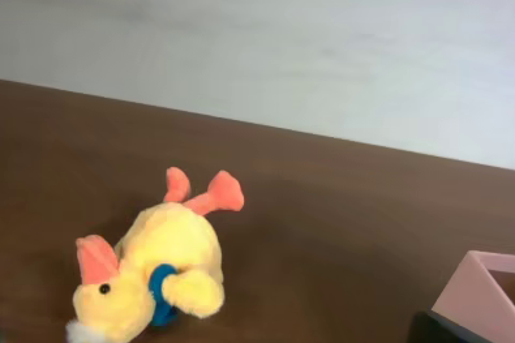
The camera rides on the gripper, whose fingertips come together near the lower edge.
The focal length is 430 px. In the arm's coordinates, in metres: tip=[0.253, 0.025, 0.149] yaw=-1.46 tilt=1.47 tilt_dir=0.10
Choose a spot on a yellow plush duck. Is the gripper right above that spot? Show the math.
Yellow plush duck: at (158, 275)
Spot straight below the gripper: below the picture
Offset right in the picture ≈ -0.015 m
Offset up in the picture ≈ 0.135 m
Picture right, in the arm's axes = (cos(yaw), sin(yaw)) = (cos(-1.46), sin(-1.46)) = (0.111, -0.994)
Picture up, in the arm's axes = (-sin(yaw), cos(yaw)) = (0.994, 0.111)
Move = offset right × picture right + offset up × picture up = -0.015 × (0.111, -0.994) + 0.135 × (0.994, 0.111) = (0.133, 0.030) m
Goal = tip + move = (0.253, 0.025) + (0.133, 0.030) = (0.386, 0.055) m
Distance to move = √(0.133² + 0.030²) = 0.136 m
Lined up (within 0.02 m)? 0.136 ≥ 0.02, so no
